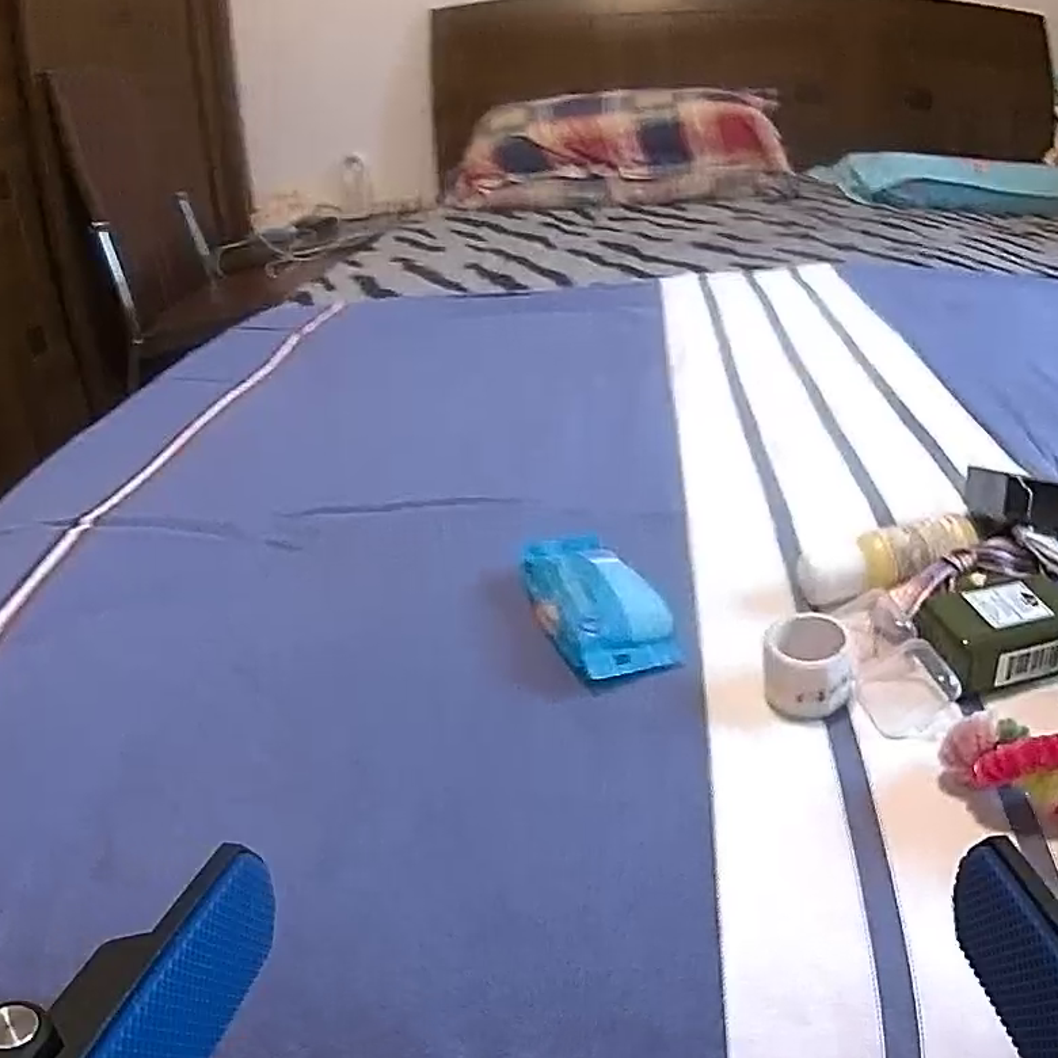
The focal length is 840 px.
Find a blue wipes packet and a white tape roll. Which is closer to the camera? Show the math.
Blue wipes packet: pixel (602, 612), depth ~ 32.8 cm
White tape roll: pixel (810, 666), depth ~ 28.7 cm
Comparison: 28.7 < 32.8
Closer to the camera: white tape roll
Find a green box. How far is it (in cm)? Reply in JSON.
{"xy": [1013, 630], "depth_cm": 29.2}
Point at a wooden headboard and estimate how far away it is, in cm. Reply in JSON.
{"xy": [735, 67], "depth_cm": 159.1}
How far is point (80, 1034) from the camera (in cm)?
6.4
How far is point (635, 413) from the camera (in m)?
0.55
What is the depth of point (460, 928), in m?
0.24
